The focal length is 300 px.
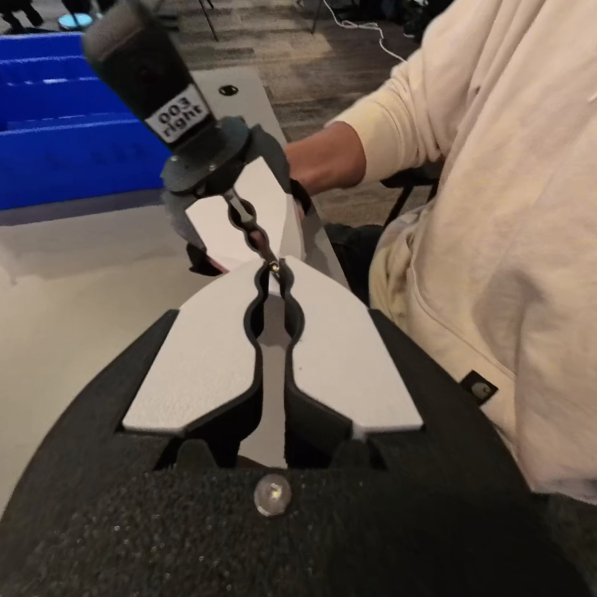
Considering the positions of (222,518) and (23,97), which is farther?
(23,97)

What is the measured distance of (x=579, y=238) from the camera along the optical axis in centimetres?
26.6

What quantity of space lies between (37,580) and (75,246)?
38.5 cm

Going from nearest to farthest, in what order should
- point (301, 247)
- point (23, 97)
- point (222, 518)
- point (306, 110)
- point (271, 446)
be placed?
point (222, 518) → point (301, 247) → point (271, 446) → point (23, 97) → point (306, 110)

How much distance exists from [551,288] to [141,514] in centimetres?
35.2

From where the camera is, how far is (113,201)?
372mm

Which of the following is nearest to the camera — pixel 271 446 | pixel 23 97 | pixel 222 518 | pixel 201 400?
pixel 222 518

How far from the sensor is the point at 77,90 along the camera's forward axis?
1.347 feet

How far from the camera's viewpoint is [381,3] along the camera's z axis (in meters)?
2.431

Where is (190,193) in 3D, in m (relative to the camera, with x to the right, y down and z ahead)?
(-0.076, -0.074, 0.204)

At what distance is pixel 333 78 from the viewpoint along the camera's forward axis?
77.09 inches

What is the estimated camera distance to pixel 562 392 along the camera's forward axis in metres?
0.304

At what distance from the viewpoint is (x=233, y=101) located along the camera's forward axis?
0.503 meters

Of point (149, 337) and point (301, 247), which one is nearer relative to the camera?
point (149, 337)

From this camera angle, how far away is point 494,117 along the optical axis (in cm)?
30.6

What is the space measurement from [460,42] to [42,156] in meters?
0.470

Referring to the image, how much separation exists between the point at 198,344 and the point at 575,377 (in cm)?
34.6

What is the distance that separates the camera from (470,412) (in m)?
0.070

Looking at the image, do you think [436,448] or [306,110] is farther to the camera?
[306,110]

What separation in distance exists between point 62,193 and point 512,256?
1.679 ft

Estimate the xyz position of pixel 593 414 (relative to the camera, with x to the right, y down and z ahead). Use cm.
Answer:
(25.0, 9.8, 28.5)

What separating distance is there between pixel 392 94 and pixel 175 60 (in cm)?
32.2

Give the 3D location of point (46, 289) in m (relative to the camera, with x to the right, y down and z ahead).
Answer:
(-0.272, -0.010, 0.307)
